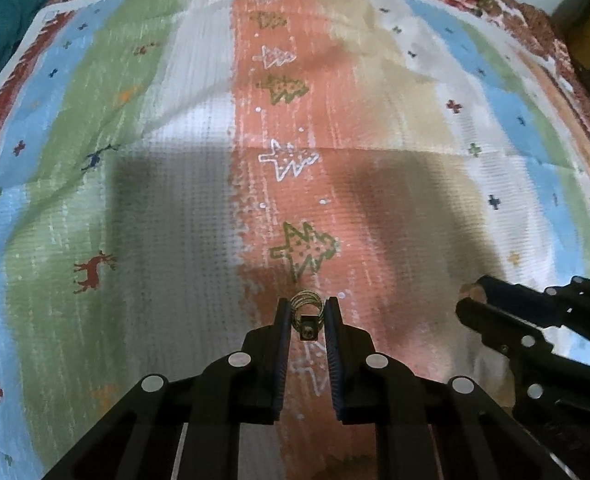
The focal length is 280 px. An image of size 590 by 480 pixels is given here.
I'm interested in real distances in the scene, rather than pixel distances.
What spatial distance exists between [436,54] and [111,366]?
479 millimetres

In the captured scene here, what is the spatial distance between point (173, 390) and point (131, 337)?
0.315ft

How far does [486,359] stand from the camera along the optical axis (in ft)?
0.547

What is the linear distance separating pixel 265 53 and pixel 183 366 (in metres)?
0.276

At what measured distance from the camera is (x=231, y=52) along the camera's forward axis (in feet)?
0.751

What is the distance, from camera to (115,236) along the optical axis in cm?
15.8

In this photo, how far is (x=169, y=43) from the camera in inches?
8.84

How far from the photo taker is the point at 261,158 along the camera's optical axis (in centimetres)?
19.3

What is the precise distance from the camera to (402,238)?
0.189 m

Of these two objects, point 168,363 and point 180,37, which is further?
point 180,37

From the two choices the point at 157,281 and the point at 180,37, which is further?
the point at 180,37

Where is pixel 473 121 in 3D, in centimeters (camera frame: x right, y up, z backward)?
(19.6, 13.2, -24.8)

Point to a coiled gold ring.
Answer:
(306,305)

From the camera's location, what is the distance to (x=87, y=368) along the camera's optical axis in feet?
0.415

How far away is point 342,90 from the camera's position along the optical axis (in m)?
0.227

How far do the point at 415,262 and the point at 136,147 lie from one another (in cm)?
21.1

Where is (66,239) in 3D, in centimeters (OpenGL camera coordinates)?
(-15.7, 0.0, -14.7)

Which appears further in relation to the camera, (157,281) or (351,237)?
(351,237)

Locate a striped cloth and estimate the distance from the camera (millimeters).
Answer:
(164, 211), 169 millimeters
